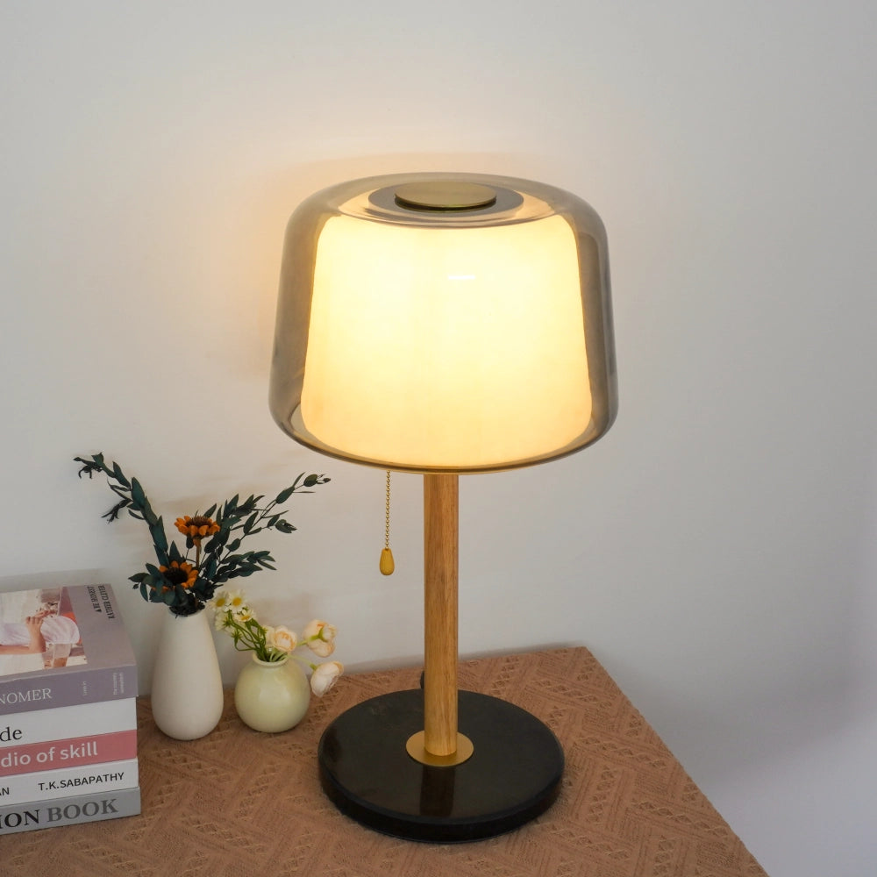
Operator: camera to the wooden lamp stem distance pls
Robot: 131 centimeters
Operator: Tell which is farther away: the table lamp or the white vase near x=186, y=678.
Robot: the white vase
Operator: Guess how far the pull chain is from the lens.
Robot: 136 centimeters
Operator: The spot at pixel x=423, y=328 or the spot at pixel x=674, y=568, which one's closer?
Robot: the spot at pixel x=423, y=328
